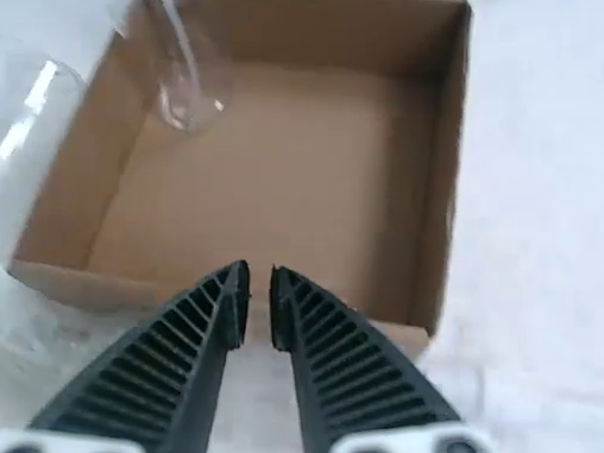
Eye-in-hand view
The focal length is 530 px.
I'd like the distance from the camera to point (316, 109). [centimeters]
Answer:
27.6 centimeters
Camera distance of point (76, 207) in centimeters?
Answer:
23.7 centimeters
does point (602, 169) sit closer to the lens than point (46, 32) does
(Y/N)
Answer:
Y
